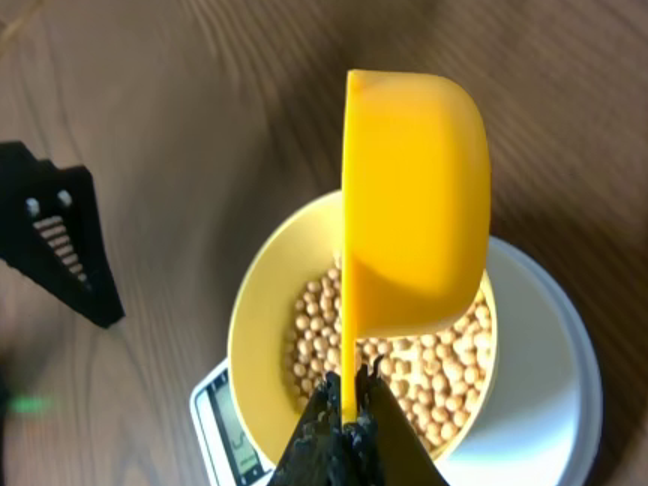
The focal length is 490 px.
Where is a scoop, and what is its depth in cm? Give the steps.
Pixel: (417, 200)
Edge pixels: (344, 246), (487, 248)
Size in pixels = √((487 − 344)² + (248 − 246)²) = 143 px
Actual size ≈ 3.1 cm
Depth = focal length × actual size ÷ size in pixels = 490 × 3.1 ÷ 143 = 10.6 cm
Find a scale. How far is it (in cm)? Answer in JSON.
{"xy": [516, 467], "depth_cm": 18.5}
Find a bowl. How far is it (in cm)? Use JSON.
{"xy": [293, 258], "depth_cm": 22.6}
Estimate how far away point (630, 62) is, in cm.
24.4
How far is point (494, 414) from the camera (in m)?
0.192
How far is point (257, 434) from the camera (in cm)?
21.1
